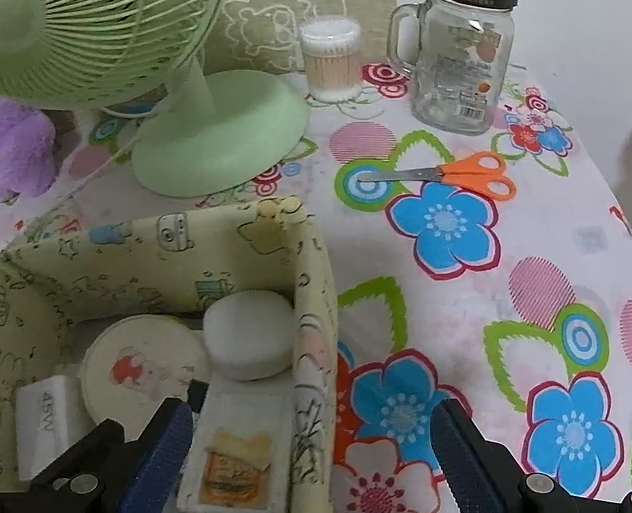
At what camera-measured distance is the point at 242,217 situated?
16.6 centimetres

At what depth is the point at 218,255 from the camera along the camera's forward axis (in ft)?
0.60

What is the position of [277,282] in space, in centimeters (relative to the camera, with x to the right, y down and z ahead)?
(-2.0, 1.3, 20.4)

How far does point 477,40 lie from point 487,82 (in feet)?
0.12

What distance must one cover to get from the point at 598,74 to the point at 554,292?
41.2cm

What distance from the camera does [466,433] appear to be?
9.0cm

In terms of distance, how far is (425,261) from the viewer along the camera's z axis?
257 millimetres

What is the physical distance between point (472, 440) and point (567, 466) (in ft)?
0.53

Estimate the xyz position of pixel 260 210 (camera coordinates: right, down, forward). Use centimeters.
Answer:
(-2.4, -2.0, 16.5)

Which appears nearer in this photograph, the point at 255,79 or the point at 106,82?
the point at 106,82

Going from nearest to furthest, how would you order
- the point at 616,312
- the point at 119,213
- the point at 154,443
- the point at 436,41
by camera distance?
the point at 154,443, the point at 616,312, the point at 436,41, the point at 119,213

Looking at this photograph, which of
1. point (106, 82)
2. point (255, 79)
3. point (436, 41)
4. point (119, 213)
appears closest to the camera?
point (106, 82)

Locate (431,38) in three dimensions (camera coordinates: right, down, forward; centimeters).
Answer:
(8.9, -17.3, 26.1)

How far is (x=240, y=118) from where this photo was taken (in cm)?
32.8

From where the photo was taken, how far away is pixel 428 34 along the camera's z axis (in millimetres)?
260

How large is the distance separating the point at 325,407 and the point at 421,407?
0.341ft

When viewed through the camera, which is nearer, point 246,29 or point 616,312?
point 616,312

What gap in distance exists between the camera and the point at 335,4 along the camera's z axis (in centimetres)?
34.3

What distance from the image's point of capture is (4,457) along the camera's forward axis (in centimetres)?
14.7

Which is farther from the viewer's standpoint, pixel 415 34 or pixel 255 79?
pixel 255 79

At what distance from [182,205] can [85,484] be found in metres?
0.27

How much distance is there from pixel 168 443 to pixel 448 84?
30.8 cm

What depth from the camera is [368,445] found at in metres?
0.20
